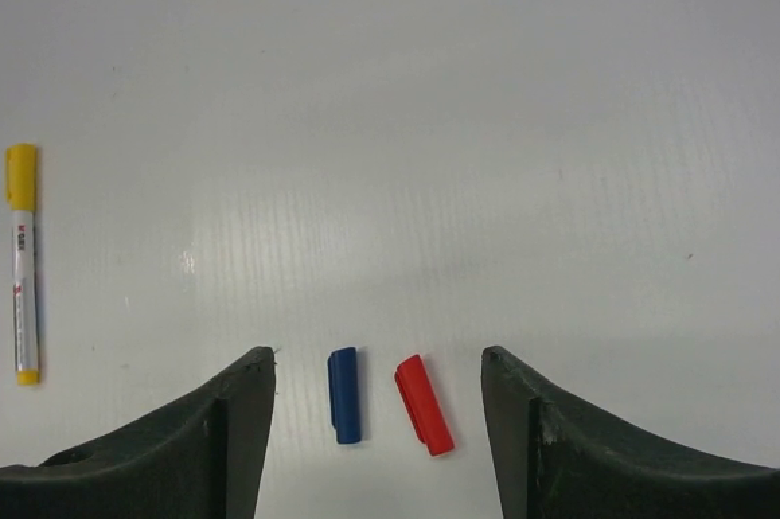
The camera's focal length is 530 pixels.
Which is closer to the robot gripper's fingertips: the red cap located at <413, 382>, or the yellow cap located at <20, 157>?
The red cap.
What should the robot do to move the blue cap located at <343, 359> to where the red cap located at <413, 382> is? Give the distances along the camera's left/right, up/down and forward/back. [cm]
3.0 cm right, 0.8 cm down, 1.0 cm back.
